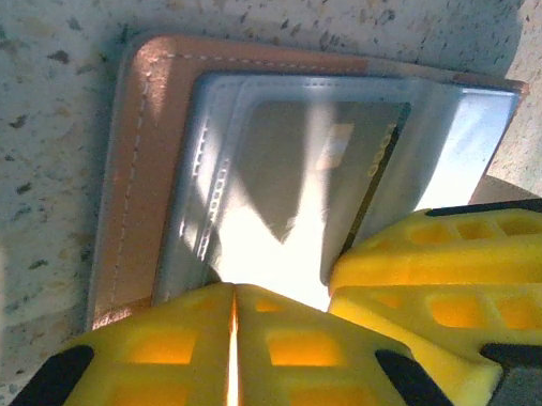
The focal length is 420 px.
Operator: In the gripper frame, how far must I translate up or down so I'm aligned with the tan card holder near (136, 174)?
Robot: Up 3.8 centimeters
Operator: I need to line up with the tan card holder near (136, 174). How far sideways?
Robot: Left 1.6 centimeters
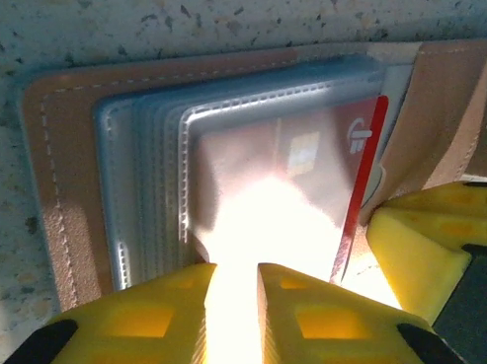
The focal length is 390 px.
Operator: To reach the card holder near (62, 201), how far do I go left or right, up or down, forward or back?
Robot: Left 3.4 centimeters, up 2.8 centimeters, back 0.6 centimeters
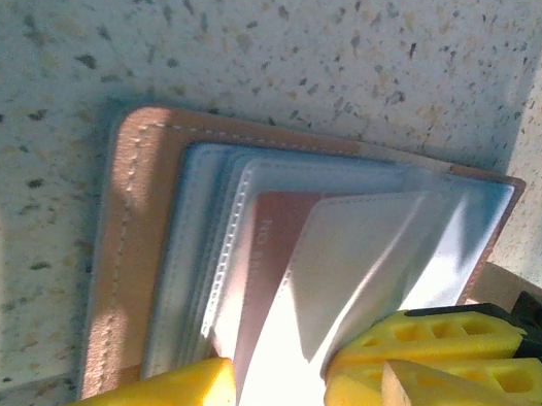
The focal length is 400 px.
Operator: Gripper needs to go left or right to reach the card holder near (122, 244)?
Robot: Left
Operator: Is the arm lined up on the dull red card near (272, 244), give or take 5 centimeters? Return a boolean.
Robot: True
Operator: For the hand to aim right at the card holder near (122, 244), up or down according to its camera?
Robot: Up
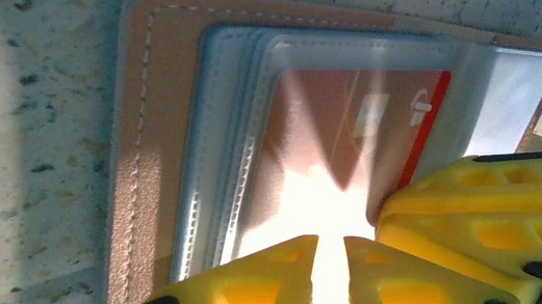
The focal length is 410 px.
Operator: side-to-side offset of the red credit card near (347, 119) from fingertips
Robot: Right 0.3 centimeters
